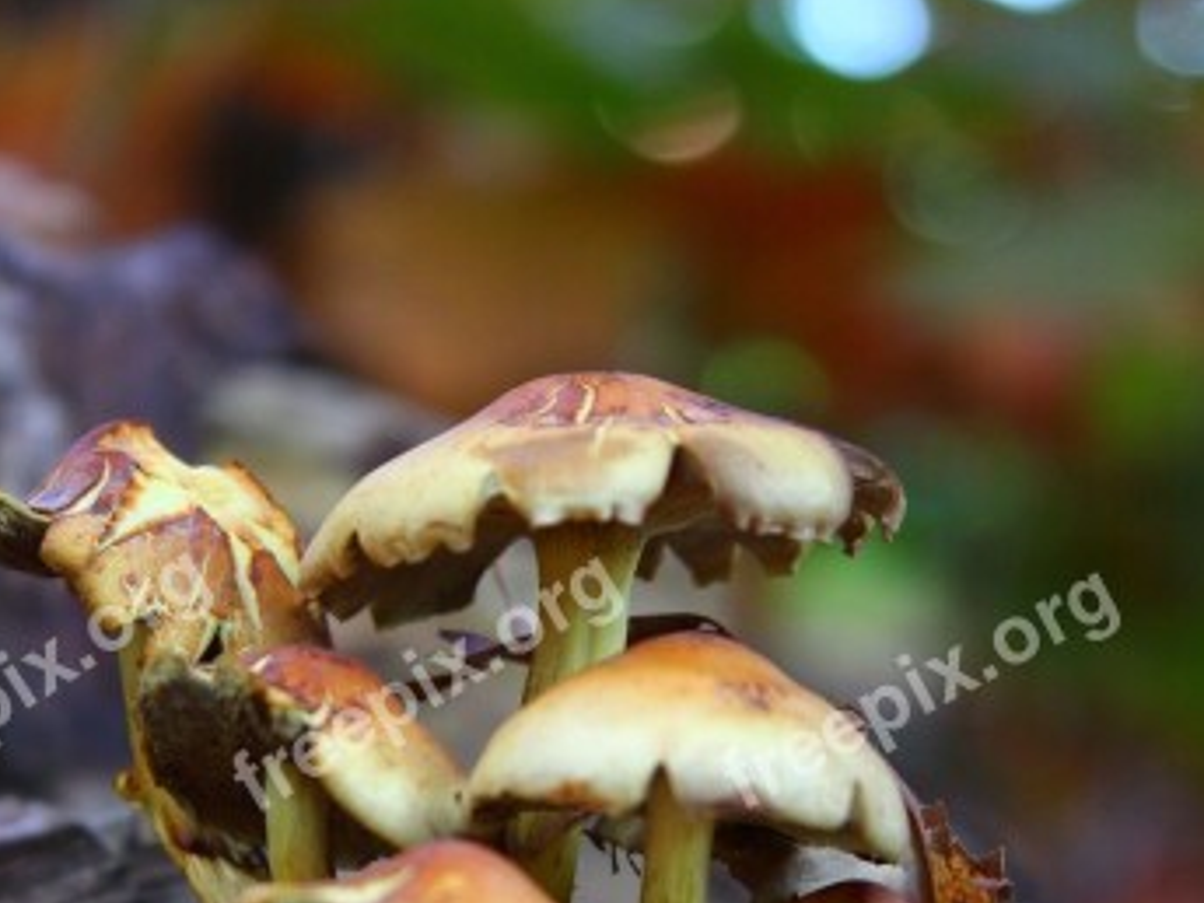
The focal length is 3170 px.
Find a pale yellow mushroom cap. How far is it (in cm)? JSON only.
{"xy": [589, 484], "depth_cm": 25.9}
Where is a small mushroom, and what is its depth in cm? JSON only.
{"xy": [687, 782], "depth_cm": 24.8}
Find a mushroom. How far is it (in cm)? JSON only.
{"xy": [190, 607], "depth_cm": 27.8}
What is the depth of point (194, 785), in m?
0.283
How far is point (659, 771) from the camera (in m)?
0.253
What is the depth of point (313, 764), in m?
0.263
